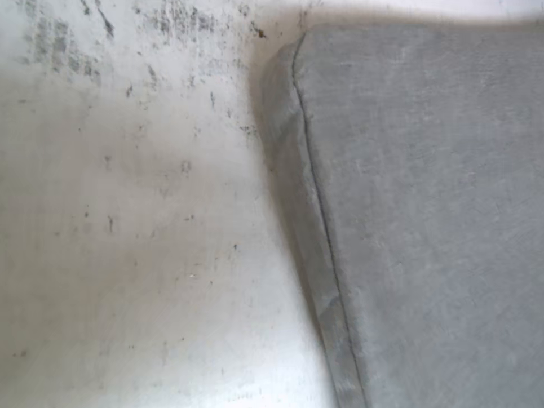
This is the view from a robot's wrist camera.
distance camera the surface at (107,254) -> Approximately 13.5 cm.
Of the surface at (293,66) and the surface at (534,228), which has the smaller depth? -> The surface at (293,66).
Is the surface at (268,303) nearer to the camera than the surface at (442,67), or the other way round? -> The surface at (268,303).
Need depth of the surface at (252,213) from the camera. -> Approximately 16.2 cm.
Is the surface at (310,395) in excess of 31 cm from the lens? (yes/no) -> No.
